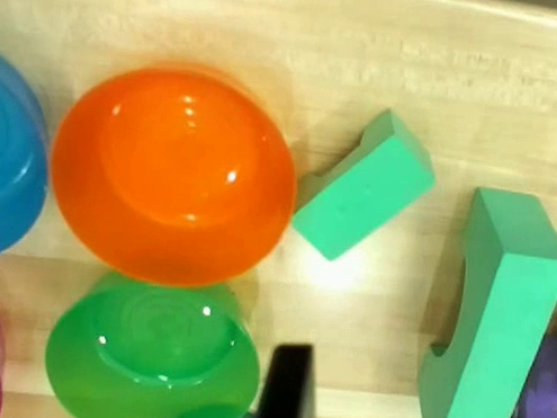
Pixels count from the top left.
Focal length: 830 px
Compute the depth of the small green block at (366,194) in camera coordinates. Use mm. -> 418 millimetres
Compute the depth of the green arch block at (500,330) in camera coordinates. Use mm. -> 409 millimetres
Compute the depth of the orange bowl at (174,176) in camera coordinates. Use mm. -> 444 millimetres
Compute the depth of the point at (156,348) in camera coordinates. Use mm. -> 502 millimetres
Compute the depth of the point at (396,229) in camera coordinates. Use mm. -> 469 millimetres
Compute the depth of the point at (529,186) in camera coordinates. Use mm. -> 451 millimetres
